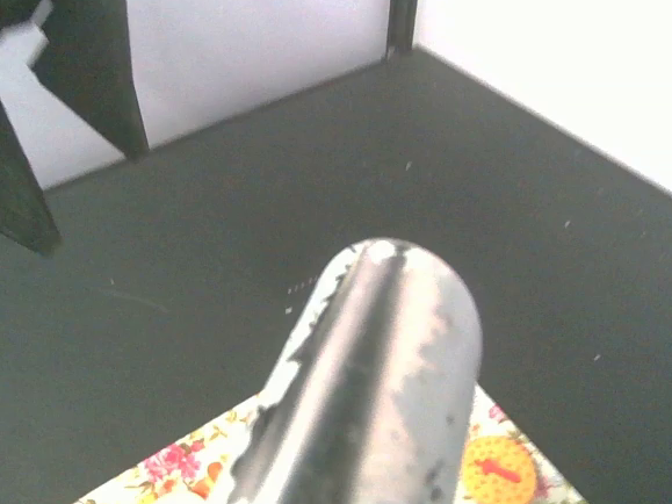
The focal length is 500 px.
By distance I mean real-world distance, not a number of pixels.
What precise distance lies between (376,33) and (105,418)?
644 millimetres

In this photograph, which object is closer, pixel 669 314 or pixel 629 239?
pixel 669 314

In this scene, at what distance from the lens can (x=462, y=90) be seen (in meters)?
0.67

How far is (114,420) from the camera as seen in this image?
1.186 ft

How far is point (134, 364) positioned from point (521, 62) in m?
0.57

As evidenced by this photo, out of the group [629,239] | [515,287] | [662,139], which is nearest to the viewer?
[515,287]

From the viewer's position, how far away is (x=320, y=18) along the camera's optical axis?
0.68 metres

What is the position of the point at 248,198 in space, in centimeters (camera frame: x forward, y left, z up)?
(52.1, 9.0, 5.6)

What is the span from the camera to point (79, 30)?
241mm

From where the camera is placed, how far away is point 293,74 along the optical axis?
713 millimetres

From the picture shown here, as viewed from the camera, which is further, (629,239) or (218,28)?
(218,28)

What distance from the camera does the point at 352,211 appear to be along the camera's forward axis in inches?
19.99

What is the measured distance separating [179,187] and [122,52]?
0.29 metres

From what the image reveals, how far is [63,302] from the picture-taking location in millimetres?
432

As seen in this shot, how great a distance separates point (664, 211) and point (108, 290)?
1.788 ft

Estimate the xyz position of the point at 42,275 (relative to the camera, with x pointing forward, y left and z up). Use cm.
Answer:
(45.2, 26.8, -2.2)

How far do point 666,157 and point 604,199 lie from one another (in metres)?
0.09

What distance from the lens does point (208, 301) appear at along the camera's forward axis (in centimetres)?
43.4

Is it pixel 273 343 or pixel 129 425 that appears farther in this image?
pixel 273 343

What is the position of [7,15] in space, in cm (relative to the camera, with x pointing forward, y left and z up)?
(22.0, 14.7, 10.6)

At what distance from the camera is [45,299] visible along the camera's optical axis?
17.12 inches

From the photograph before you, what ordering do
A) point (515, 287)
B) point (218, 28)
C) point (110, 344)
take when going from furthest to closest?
point (218, 28) → point (515, 287) → point (110, 344)

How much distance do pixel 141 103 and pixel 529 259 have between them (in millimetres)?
476
